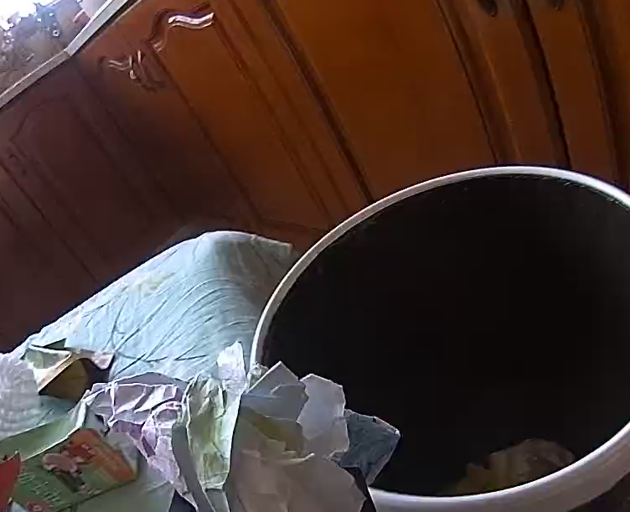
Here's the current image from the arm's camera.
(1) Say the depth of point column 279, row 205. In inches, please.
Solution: Around 44.3 inches.
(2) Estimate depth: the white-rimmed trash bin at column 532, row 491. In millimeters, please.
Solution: Somewhere near 130 millimeters.
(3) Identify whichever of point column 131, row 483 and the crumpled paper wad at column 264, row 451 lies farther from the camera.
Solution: It would be point column 131, row 483.
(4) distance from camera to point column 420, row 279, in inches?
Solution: Depth: 12.1 inches.
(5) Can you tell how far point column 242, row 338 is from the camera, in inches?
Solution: Roughly 12.1 inches from the viewpoint.
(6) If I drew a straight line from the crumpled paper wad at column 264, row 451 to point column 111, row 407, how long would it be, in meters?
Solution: Roughly 0.039 meters in a straight line.
